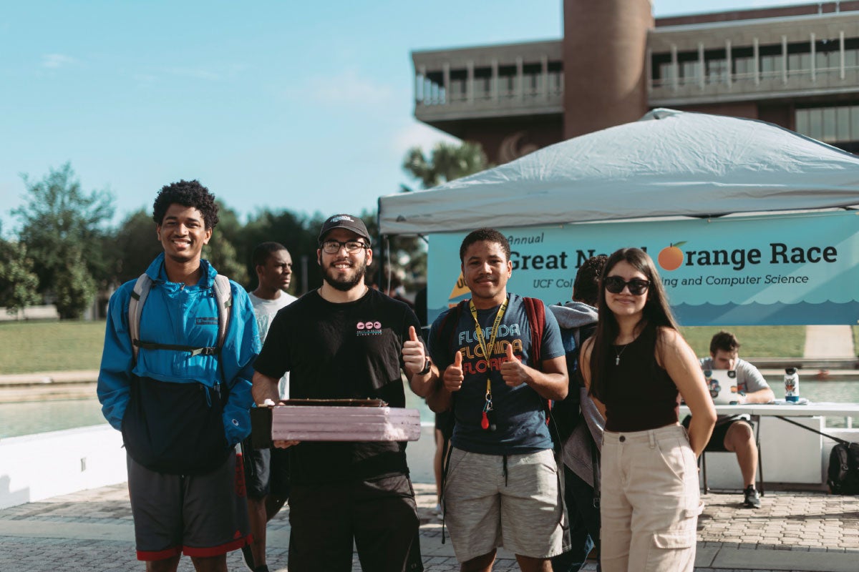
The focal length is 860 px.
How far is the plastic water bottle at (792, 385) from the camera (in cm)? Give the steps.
Opposite edges: (790, 367), (792, 403)
True span ≈ 30.0 cm
Span in pixels = √((792 − 790)² + (403 − 367)²) = 36 px
Distance from the camera = focal length × true span ÷ span in pixels = 860 × 30.0 ÷ 36 = 716.7 cm
